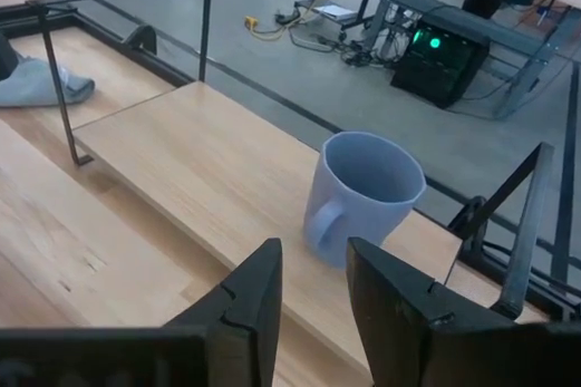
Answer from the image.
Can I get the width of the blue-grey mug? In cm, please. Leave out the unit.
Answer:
7.7
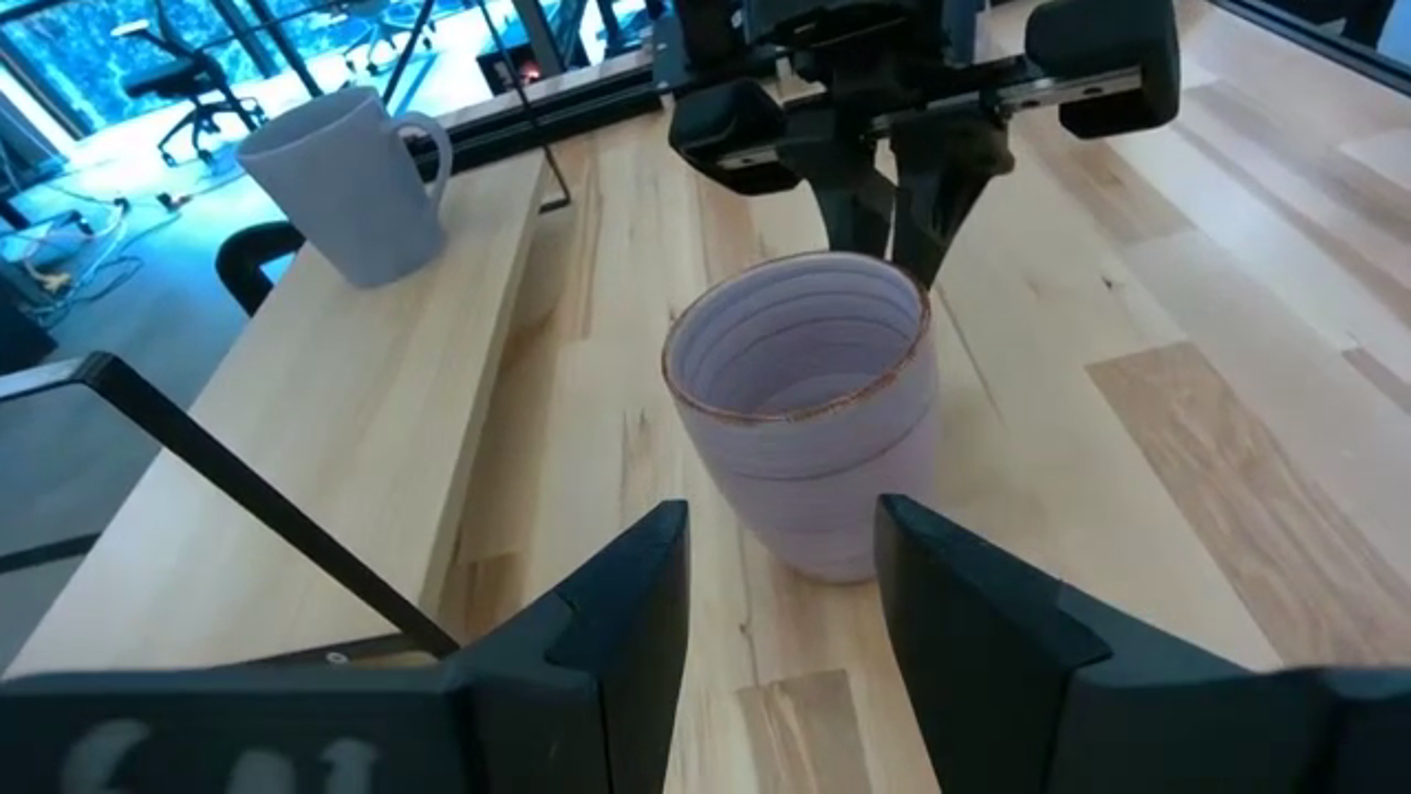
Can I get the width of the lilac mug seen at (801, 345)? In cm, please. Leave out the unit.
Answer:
7.8
